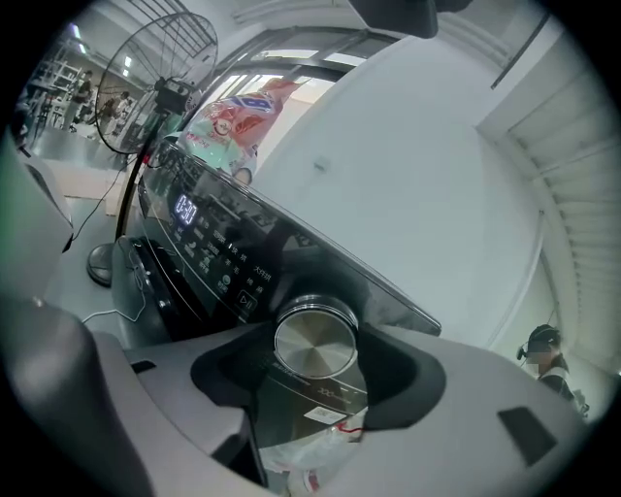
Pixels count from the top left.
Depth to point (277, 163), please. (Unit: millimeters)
1018 mm.

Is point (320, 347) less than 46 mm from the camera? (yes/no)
No.

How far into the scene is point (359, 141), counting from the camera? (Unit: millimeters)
905 mm.

